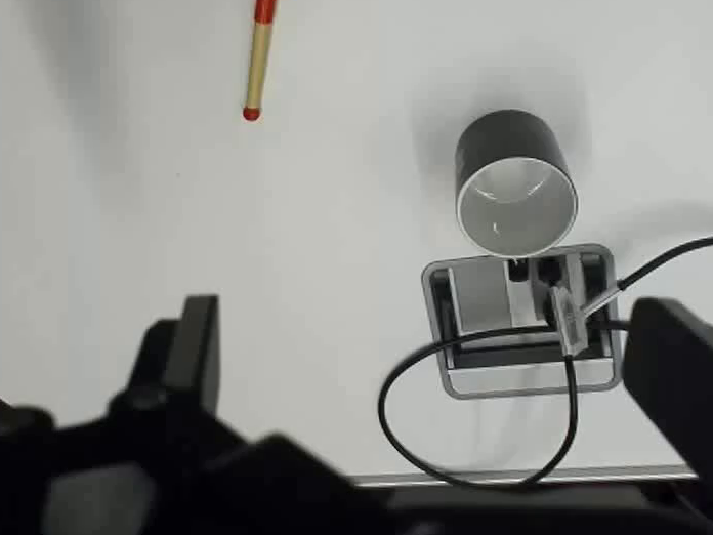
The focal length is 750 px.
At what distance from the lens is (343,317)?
74.7 centimetres

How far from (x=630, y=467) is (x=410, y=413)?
22.2cm

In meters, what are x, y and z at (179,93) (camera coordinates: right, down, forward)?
(-0.155, -0.153, 0.643)

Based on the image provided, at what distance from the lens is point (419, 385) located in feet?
2.55

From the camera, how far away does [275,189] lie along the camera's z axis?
683 mm

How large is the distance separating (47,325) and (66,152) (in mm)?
221

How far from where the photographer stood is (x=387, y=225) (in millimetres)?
687

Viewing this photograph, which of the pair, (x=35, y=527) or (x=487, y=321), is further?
(x=487, y=321)

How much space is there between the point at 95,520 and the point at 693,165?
60.7cm

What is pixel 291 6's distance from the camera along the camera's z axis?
0.59m

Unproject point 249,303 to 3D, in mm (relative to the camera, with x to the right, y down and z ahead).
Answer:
(-109, 37, 755)

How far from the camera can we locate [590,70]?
23.24 inches

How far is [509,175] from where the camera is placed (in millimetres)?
610

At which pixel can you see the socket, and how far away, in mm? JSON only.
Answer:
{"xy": [479, 295], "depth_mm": 708}

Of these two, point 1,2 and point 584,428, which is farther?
point 584,428

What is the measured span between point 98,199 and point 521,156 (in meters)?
0.41

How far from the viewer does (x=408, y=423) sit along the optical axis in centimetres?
80.4

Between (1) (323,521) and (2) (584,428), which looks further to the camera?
(2) (584,428)
